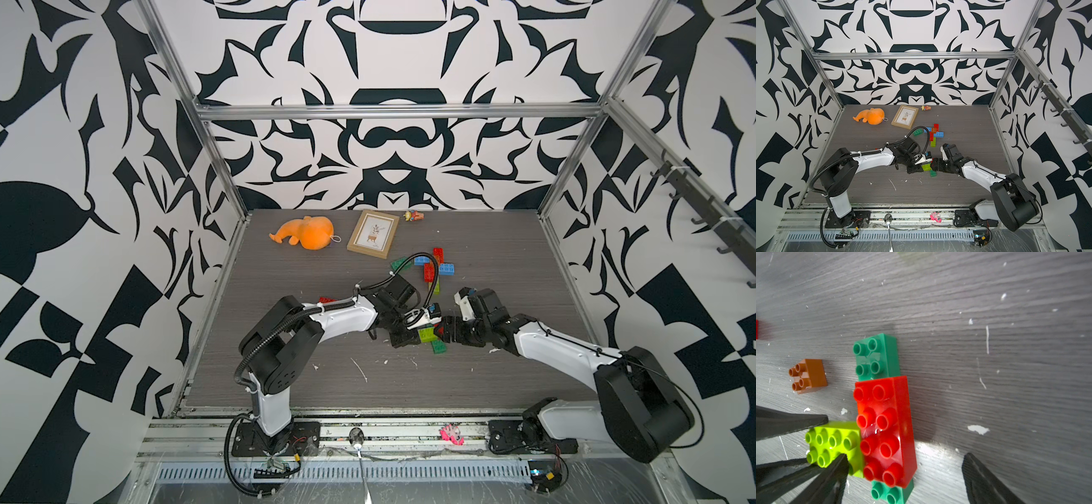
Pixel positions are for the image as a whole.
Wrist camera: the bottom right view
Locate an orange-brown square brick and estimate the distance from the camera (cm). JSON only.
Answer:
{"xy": [807, 376], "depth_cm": 14.4}

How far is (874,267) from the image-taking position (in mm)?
124

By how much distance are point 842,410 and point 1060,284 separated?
199mm

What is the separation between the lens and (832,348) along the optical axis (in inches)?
6.00

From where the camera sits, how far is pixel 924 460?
0.398ft

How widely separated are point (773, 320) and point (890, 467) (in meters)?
0.280

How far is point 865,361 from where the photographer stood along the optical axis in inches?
4.49

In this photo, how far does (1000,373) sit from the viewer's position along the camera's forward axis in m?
0.096

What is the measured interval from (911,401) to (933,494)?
0.076 meters

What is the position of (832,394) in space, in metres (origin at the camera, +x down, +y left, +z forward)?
(0.019, 0.111, 0.159)

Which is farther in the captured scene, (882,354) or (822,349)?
(822,349)

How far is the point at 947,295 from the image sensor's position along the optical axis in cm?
10.4

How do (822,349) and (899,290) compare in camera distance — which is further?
(822,349)

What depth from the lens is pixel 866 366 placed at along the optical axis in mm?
110

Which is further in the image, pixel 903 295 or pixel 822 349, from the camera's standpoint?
pixel 822 349

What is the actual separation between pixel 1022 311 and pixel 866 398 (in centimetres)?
11.1

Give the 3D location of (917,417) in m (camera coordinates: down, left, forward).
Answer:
(0.032, 0.006, 0.120)

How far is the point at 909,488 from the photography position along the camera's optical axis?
0.377ft
